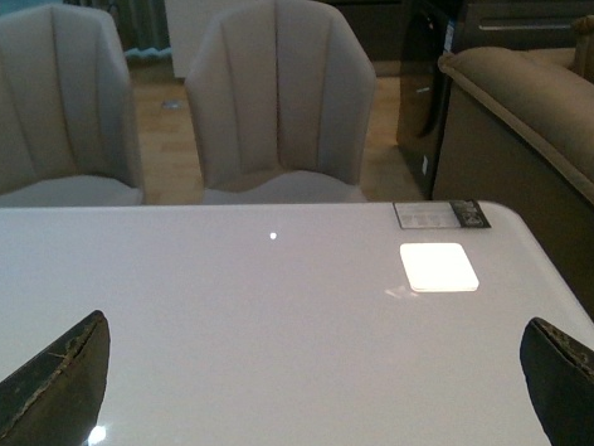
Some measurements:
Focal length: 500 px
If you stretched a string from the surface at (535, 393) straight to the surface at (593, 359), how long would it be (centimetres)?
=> 1.5cm.
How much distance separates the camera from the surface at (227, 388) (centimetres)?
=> 52.7cm.
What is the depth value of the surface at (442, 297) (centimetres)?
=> 65.6cm.
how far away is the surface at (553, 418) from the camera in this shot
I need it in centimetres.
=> 9.2cm.
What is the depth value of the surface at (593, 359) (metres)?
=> 0.087m.
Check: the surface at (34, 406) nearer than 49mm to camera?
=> Nope.
